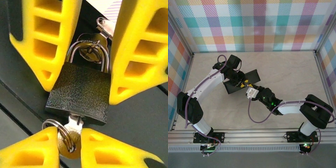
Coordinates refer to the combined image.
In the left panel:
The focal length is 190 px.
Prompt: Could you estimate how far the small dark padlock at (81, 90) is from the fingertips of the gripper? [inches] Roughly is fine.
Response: ~1 inch.

